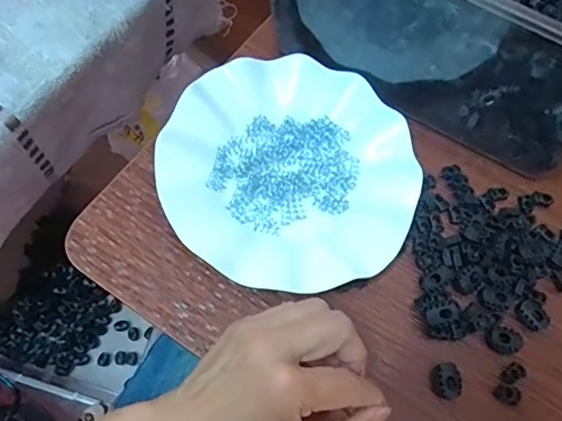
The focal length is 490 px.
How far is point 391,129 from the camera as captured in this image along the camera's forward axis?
376mm

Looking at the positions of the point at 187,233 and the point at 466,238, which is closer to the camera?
the point at 187,233

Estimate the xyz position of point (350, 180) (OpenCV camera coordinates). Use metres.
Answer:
(0.052, -0.022, 0.368)

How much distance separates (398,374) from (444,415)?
3.7 cm

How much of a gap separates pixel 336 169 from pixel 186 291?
142 millimetres

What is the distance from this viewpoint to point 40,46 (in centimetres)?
42.4

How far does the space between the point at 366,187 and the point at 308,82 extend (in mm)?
96

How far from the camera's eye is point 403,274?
1.153 feet

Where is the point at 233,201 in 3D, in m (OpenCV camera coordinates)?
(-0.034, -0.006, 0.352)

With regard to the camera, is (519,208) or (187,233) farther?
(519,208)

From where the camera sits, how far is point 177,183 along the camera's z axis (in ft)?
1.121

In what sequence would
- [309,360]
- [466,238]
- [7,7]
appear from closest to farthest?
[309,360] < [466,238] < [7,7]

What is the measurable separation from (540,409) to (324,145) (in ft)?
0.760

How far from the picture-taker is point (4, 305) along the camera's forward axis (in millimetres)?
774

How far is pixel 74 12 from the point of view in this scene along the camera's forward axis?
440 mm

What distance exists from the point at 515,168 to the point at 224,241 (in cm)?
23.9

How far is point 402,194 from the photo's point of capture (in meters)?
0.354

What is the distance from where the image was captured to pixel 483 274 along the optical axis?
1.133ft

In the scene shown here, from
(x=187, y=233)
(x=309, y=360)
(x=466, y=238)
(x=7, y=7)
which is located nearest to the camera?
(x=309, y=360)

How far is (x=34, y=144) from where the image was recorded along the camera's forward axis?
1.434 ft

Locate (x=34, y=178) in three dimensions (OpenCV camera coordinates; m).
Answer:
(-0.240, -0.031, 0.479)

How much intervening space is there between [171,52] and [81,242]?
1.014ft

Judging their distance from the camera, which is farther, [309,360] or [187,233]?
[187,233]
